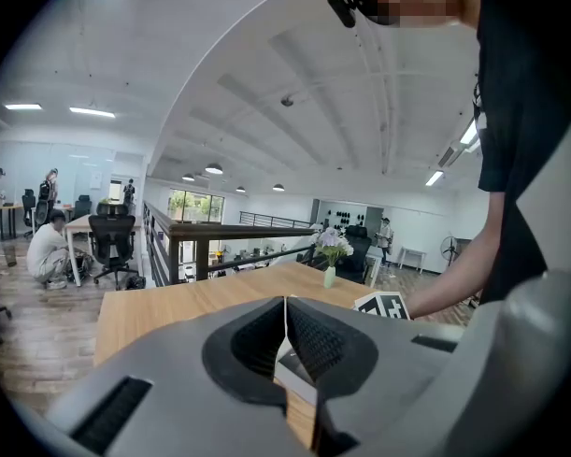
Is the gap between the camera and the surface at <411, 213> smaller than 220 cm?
no
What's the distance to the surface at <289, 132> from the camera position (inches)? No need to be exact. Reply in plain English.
The camera sees the surface at <289, 132> at a depth of 143 in.
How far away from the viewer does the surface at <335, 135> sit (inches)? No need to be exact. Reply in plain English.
From where the picture was taken, the surface at <335, 135> is about 128 in away.
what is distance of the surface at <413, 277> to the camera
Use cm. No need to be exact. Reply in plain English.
Measured from the camera, the surface at <413, 277> is 324 cm away.
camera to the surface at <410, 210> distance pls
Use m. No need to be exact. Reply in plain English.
In camera coordinates, the surface at <410, 210> has a depth of 3.95 m.
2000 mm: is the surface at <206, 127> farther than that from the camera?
yes
